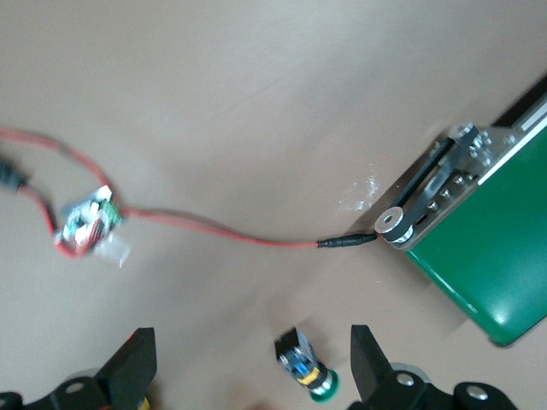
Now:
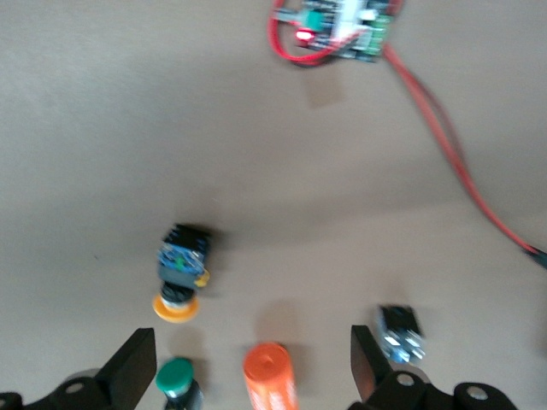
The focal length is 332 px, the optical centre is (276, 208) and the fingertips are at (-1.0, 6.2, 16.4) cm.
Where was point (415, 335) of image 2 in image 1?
[296, 348]
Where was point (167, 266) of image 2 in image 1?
out of view
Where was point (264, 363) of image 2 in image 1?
out of view
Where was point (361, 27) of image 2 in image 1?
[98, 213]
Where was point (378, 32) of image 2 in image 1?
[108, 210]
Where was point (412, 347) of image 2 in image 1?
[301, 358]
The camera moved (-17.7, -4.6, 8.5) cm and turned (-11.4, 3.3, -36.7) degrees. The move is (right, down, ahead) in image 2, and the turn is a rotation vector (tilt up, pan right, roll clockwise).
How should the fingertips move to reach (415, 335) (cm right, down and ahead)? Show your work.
In image 1: (296, 348)
Lens distortion: small
Corrected for the turn = (296, 348) rotated by (11.4, -3.3, 36.7) degrees = (214, 259)
Disparity in x = 214 - 415 = -201 px
Pixels from centre = 214 - 276 = -62 px
Depth = (focal length · move right - pixels from centre · move ahead) / disparity = (332 · (-17.7) - (-62) · 8.5) / (-201) = (-5876.4 - (-527)) / (-201) = -5349.4 / (-201) = 26.6 cm
Right of the camera ≈ 11.3 cm
Down from the camera ≈ 10.2 cm
From the fingertips = (right, down, depth) - fingertips = (11.3, 10.2, 26.6) - (-1.0, 6.2, 16.4) = (12.3, 4.0, 10.2) cm
If I closed now, would that point be between the fingertips? no
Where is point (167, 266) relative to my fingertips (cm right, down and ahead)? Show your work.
In image 1: out of view, so can't triangulate
Depth by eye ≈ 26.8 cm
Right of the camera = (x - centre x) · depth / focal length = (167 - 276) · 26.8 / 332 = -8.8 cm
Down from the camera = (y - centre y) · depth / focal length = (266 - 208) · 26.8 / 332 = 4.7 cm
From the fingertips = (right, down, depth) - fingertips = (-8.8, 4.7, 26.8) - (-1.0, 6.2, 16.4) = (-7.8, -1.5, 10.4) cm
If I closed now, would that point be between the fingertips? no
